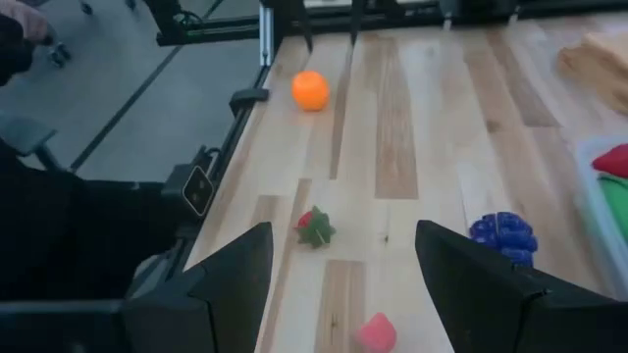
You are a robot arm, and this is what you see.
If the orange ball slides right in the image, does the sideways gap between it and the purple fruit at (x=503, y=235) get smaller?
(A) yes
(B) no
-> A
If this photo were flipped horizontally, left to right, would the orange ball be on the right or left side of the purple fruit at (x=503, y=235)?
(A) left
(B) right
-> B
If y increases upward from the bottom of the image, is the y of the orange ball minus the y of the purple fruit at (x=503, y=235) positive or negative?
(A) positive
(B) negative
-> A
In a depth visualization where nearer surfaces are drawn brighter, which would appear brighter, the orange ball or the purple fruit at (x=503, y=235)?
(A) the purple fruit
(B) the orange ball
-> A
